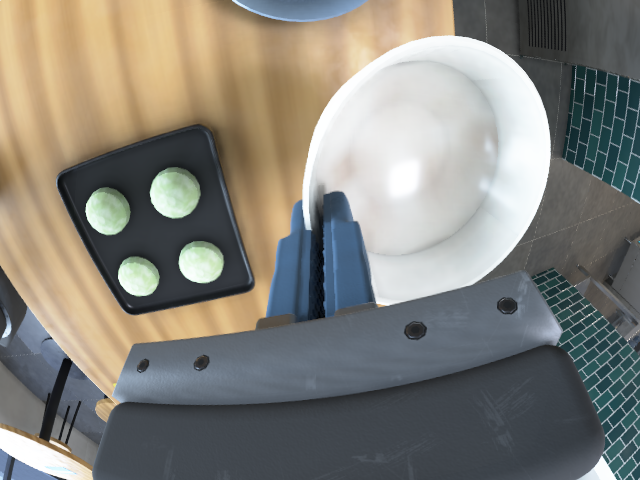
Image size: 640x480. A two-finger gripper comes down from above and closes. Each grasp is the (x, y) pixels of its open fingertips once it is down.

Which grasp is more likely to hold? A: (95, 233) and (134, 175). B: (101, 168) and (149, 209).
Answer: A

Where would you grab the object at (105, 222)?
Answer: [[88, 184], [135, 226]]

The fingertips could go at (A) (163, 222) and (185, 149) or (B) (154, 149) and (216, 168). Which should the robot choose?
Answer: A

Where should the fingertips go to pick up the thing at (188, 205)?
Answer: [[146, 173], [207, 203]]

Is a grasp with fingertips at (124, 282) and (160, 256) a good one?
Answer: Yes

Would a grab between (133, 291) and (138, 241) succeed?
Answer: Yes

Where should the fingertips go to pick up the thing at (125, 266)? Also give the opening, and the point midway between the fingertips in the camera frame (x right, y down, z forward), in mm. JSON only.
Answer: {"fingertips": [[114, 257], [167, 281]], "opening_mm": 69, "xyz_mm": [-205, 34, 318]}

